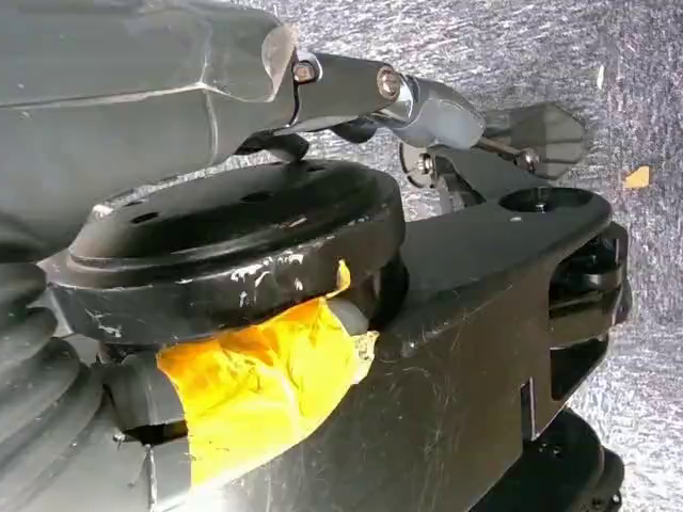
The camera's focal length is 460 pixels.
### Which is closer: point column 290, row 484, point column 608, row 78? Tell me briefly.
Closer: point column 290, row 484

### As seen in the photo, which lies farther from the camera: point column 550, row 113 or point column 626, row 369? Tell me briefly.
I'd go with point column 626, row 369.

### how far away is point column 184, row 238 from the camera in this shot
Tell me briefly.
Estimated at 113 mm.

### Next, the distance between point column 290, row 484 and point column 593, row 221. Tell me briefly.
Looks like 163 mm.

